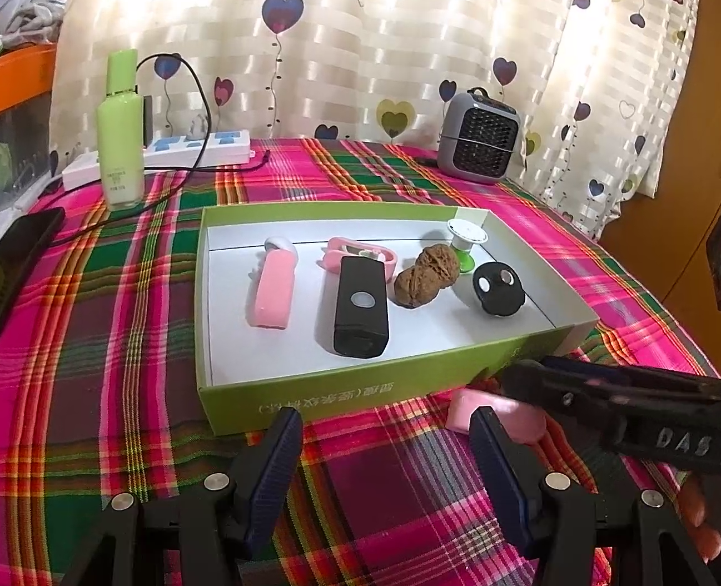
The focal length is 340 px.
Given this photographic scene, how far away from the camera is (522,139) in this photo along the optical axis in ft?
1.995

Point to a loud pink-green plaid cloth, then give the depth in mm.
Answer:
(397, 532), 110 mm

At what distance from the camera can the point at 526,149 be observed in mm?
681

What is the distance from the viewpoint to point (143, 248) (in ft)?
0.728

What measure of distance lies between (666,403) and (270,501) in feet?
0.415

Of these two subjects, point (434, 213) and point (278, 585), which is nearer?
point (278, 585)

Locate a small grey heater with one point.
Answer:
(477, 135)

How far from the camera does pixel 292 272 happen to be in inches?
7.36

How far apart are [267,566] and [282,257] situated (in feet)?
0.512

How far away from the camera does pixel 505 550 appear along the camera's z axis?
0.105 metres

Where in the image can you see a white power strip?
(224, 150)

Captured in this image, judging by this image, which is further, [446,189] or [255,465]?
[446,189]

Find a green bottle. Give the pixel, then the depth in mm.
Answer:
[120, 138], 226 mm

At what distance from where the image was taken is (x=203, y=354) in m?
0.132

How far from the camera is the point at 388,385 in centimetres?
14.4

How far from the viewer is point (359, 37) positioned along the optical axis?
17.63 inches

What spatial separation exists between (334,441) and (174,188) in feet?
1.002

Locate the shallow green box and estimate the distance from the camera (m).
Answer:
(363, 388), 0.138 m

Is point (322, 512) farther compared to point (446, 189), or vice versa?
point (446, 189)

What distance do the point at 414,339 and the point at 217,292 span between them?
12.3cm

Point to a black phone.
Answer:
(2, 274)

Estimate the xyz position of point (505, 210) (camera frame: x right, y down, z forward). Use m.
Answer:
(0.187, -0.111, 0.412)

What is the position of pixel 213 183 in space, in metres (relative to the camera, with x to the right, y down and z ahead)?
(-0.154, -0.116, 0.322)
